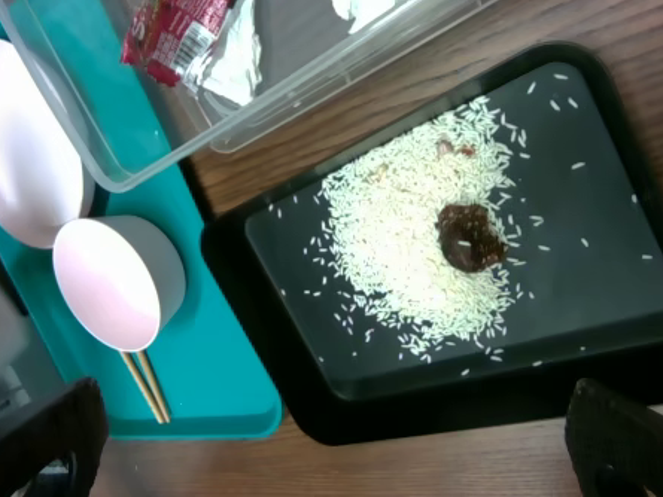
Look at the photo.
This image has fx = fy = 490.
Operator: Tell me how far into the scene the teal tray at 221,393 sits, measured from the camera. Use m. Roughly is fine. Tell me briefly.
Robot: 0.45 m.
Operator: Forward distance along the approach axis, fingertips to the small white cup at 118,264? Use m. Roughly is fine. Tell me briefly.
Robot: Roughly 0.29 m.
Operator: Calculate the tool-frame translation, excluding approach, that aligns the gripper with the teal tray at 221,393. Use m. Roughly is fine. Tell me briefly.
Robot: Move the gripper 0.11 m left and 0.26 m down.
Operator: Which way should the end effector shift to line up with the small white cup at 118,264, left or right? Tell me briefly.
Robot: Left.
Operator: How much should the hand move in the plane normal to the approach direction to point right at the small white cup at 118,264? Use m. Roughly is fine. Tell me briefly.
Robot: Shift 0.18 m left and 0.13 m down.
